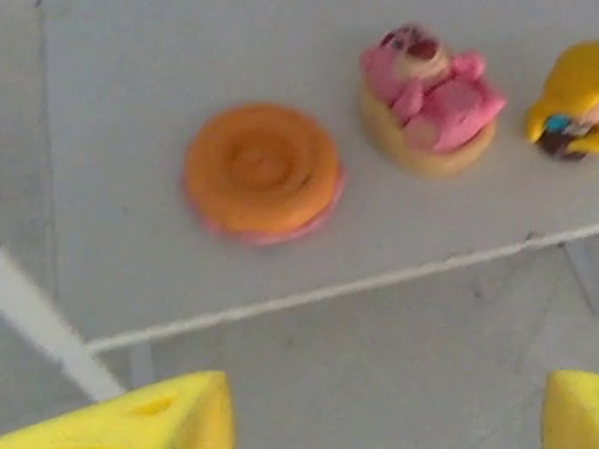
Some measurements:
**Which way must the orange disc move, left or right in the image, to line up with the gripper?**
Right

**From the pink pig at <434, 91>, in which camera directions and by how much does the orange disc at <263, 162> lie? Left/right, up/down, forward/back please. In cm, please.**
Left by 6.5cm, down by 2.7cm, back by 0.8cm

